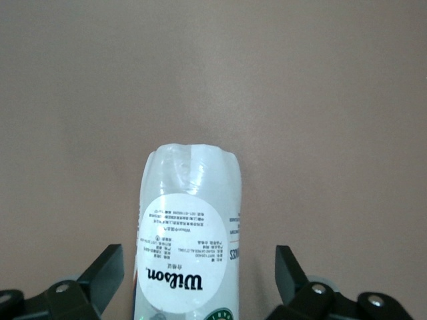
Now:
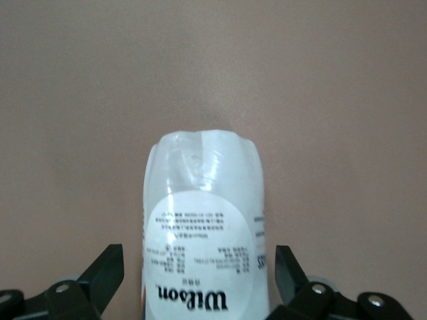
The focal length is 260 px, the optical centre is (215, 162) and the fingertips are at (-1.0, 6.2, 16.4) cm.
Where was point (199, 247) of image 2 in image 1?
[183, 239]
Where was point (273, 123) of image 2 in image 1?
[256, 138]
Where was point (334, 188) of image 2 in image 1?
[305, 197]
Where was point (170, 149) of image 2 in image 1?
[165, 157]
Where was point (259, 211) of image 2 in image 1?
[234, 213]
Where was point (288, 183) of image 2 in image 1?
[265, 191]
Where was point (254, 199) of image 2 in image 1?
[231, 203]
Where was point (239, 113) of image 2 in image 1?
[228, 127]
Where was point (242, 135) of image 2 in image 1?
[227, 148]
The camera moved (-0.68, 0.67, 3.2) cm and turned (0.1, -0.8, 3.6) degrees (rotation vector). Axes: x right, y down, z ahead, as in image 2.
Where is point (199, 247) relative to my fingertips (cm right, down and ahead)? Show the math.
Match in image 1: (183, 239)
Lens distortion: small
Without the rotation = (183, 239) rotated by (-0.1, 0.8, -3.6) degrees = (192, 241)
Shift in x = 192 − 199 = -7 px, too small to triangulate
Estimated depth ≈ 12.8 cm
Right of the camera = (x − centre x) × depth / focal length = (199 − 215) × 12.8 / 260 = -0.8 cm
Down from the camera = (y − centre y) × depth / focal length = (247 − 162) × 12.8 / 260 = 4.2 cm
Offset = (right, down, depth) − fingertips = (-0.8, 4.2, 12.8) − (-1.0, 6.2, 16.4) = (0.2, -2.0, -3.6) cm
Between the fingers? no
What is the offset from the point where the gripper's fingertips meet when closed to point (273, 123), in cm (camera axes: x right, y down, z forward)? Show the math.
Match in image 1: (256, 138)
Lens distortion: small
Without the rotation = (256, 138) rotated by (-0.1, 0.8, -3.6) degrees = (258, 136)
Shift in x = 258 − 273 = -15 px
Pixels from centre = 258 − 215 = 43 px
Depth = (focal length × move right − pixels from centre × move ahead) / shift = (260 × (-0.68) − 43 × 3.2) / (-15) = (-176.8 − 137.6) / (-15) = -314.4 / (-15) = 21.0 cm
Right of the camera = (x − centre x) × depth / focal length = (273 − 215) × 21.0 / 260 = 4.7 cm
Down from the camera = (y − centre y) × depth / focal length = (123 − 162) × 21.0 / 260 = -3.1 cm
Offset = (right, down, depth) − fingertips = (4.7, -3.1, 21.0) − (-1.0, 6.2, 16.4) = (5.7, -9.3, 4.6) cm
Between the fingers? no
